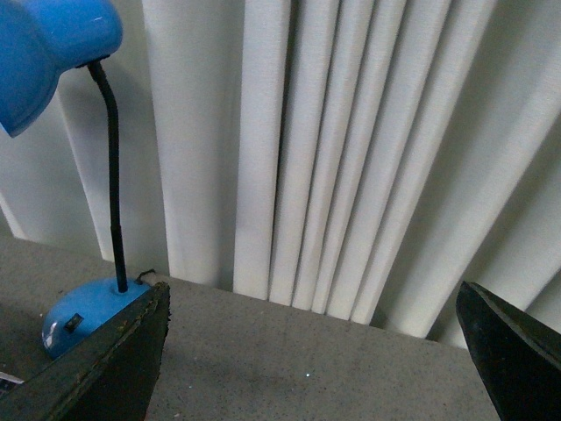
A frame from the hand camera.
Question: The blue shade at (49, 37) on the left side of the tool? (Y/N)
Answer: Y

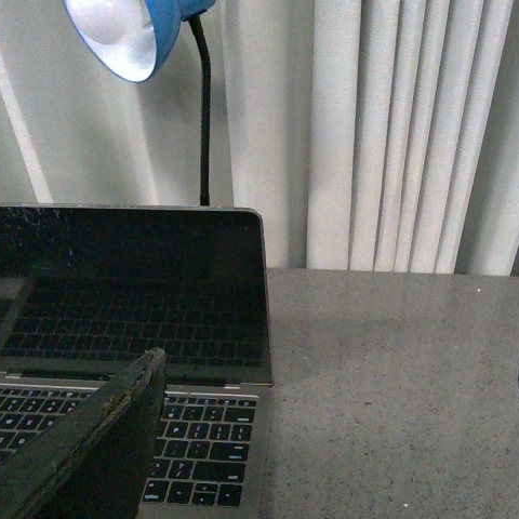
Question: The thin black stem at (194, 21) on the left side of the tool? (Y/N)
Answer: Y

